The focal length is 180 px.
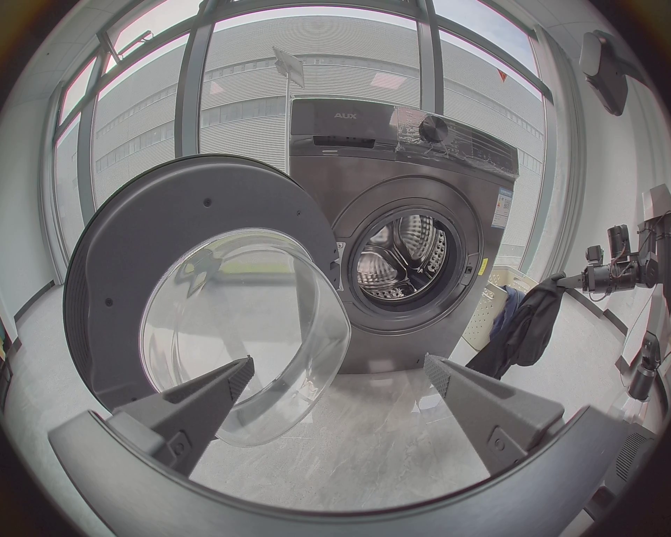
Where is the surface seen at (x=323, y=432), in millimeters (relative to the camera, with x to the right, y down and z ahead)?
(-38, 521, 448)

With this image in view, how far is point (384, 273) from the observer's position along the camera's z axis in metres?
0.788

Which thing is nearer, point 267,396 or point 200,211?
point 200,211

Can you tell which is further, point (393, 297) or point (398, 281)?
point (398, 281)

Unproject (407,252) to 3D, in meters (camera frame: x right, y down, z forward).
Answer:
(0.311, -0.068, 0.748)

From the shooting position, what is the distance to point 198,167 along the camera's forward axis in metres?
0.130

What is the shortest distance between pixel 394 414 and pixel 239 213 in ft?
2.364

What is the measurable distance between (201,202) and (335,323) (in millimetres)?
254

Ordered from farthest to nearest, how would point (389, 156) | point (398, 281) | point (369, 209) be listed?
point (398, 281) > point (369, 209) > point (389, 156)

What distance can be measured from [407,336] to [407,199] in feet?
1.408

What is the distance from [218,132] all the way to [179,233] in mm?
1261

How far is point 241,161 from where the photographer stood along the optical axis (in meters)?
0.172

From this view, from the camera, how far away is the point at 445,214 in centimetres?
38.7

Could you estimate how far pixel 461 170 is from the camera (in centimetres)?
33.3

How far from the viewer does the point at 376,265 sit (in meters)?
0.772

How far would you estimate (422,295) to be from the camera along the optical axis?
1.816 feet

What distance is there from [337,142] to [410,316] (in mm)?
501

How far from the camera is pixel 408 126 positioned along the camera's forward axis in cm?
29.4

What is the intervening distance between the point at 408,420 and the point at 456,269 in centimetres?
52.4

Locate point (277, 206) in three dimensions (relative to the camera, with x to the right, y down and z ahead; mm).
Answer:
(-74, -78, 218)

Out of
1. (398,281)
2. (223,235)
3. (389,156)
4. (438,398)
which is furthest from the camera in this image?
(398,281)

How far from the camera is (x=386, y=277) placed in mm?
796

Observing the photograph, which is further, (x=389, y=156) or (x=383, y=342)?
(x=383, y=342)
